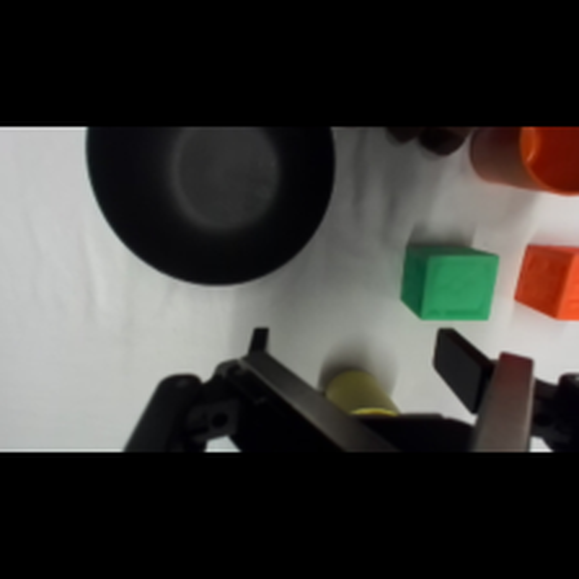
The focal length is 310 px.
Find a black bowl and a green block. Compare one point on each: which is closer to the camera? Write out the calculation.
Black bowl: at (208, 195), depth ≈ 28.6 cm
Green block: at (448, 283), depth ≈ 25.3 cm
Compare the depths: 25.3 < 28.6
Closer to the camera: green block
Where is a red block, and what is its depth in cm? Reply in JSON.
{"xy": [549, 283], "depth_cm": 26.6}
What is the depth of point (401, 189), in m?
0.28
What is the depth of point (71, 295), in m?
0.32
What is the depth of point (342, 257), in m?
0.30
